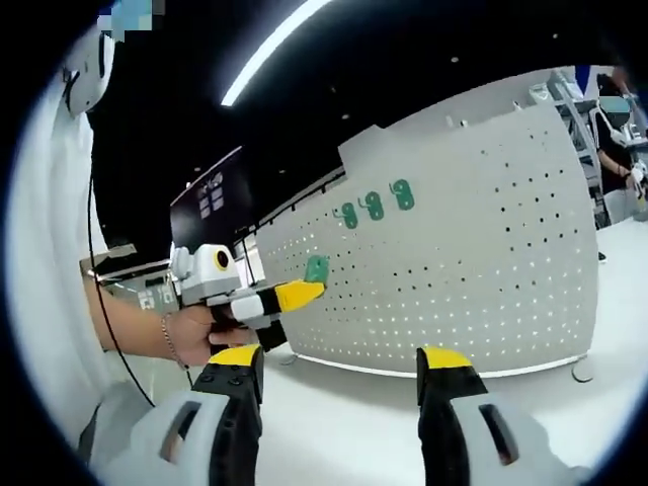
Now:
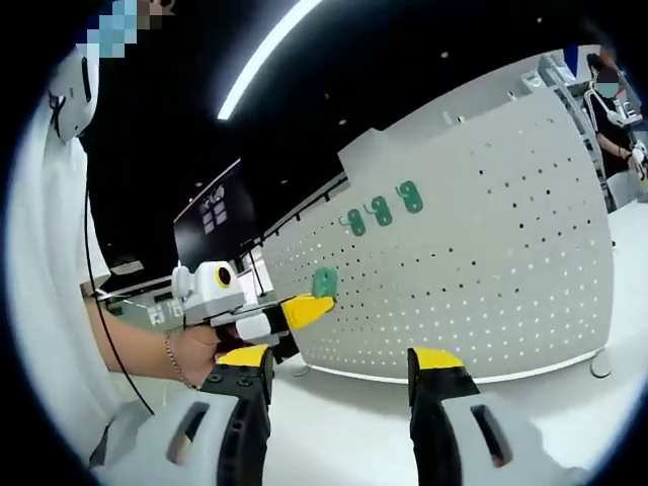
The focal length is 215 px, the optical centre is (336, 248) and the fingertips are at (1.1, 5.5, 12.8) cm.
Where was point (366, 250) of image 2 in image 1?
[357, 243]
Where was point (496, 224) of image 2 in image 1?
[484, 226]
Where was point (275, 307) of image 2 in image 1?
[269, 289]
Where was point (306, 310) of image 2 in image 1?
[298, 294]
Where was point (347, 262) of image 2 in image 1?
[338, 253]
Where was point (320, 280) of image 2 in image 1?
[313, 267]
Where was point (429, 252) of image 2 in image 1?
[417, 249]
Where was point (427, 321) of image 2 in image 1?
[412, 315]
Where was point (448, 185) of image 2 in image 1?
[441, 186]
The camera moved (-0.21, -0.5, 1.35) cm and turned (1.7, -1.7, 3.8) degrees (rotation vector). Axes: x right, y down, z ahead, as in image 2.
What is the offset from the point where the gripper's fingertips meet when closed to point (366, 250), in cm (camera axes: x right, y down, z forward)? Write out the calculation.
Same point in image 1: (357, 243)
Lens distortion: small
With the camera's turn undone = (357, 243) rotated by (-1.7, 1.7, -3.8) degrees = (363, 248)
Shift in x = 363 - 366 = -3 px, too small to triangulate
Depth ~ 34.7 cm
Right of the camera = (x - centre x) * depth / focal length = (366 - 336) * 34.7 / 215 = 4.8 cm
Down from the camera = (y - centre y) * depth / focal length = (250 - 248) * 34.7 / 215 = 0.3 cm
From the fingertips = (right, down, depth) - fingertips = (4.8, 0.3, 34.7) - (1.1, 5.5, 12.8) = (3.7, -5.2, 21.9) cm
Between the fingers? no
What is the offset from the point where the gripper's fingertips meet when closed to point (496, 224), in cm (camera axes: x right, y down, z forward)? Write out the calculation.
Same point in image 1: (484, 226)
Lens distortion: too large to triangulate
Depth ~ 20.6 cm
Right of the camera ~ 19.5 cm
Down from the camera ~ -3.0 cm
From the fingertips = (right, down, depth) - fingertips = (19.5, -3.0, 20.6) - (1.1, 5.5, 12.8) = (18.4, -8.5, 7.8) cm
Between the fingers? no
